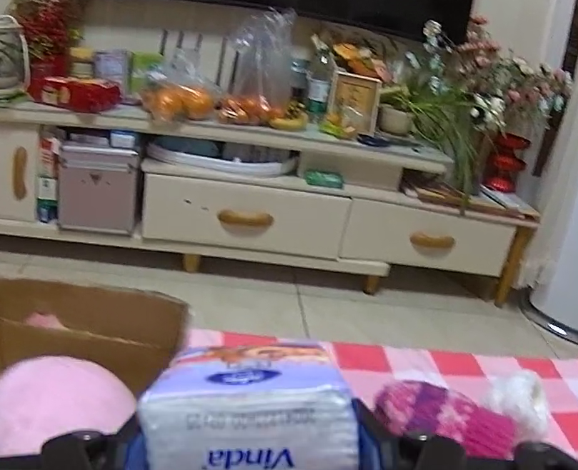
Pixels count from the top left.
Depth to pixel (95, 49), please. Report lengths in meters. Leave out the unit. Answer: 1.39
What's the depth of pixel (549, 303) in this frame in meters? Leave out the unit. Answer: 1.44
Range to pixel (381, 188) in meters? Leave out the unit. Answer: 1.39
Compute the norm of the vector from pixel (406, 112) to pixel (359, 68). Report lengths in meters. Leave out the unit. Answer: 0.18
